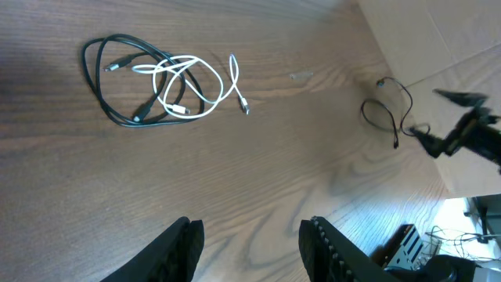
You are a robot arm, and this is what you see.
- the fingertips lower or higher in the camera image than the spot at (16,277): higher
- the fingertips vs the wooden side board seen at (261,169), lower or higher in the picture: lower
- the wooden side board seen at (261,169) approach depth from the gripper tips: 29 centimeters
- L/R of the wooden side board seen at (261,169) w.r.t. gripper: right
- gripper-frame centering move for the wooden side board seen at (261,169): right by 2 centimeters; down by 16 centimeters
